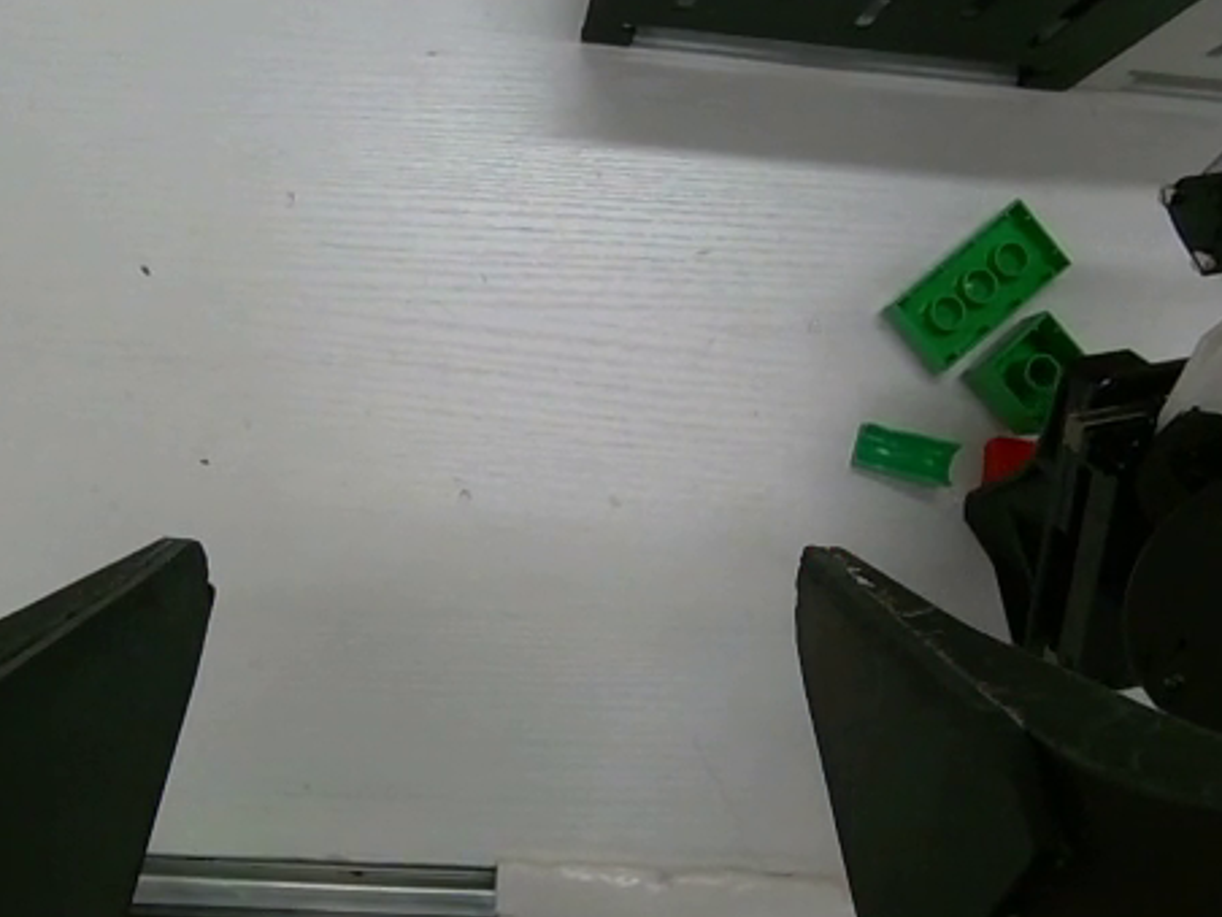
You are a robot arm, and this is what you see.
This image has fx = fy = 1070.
1. I'm curious how long the small green brick at <1007, 261> is. Measure in millimetres. No need to be exact.
68
2. For the log: distance between the green lego at <917, 458> and the small green brick at <1007, 261>, in millimetres? No need to be exact.
83
3. Please work out how wide the small green brick at <1007, 261> is. Measure in millimetres. No need to be exact.
31
4. distance from camera to the small green brick at <1007, 261>, in millimetres? No need to be exact.
394
